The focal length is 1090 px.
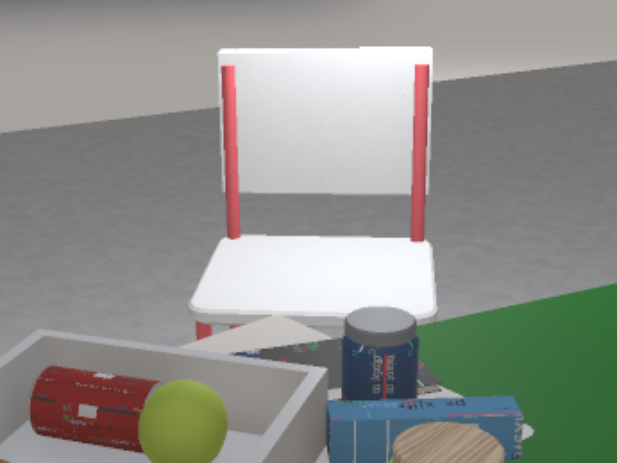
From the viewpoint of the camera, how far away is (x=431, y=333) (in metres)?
1.240

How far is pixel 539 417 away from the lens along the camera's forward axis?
3.446 feet

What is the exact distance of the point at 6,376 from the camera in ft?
3.254

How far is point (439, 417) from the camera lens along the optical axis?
95.4 cm

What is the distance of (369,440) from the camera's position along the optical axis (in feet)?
3.136

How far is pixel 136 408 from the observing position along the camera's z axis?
932 millimetres
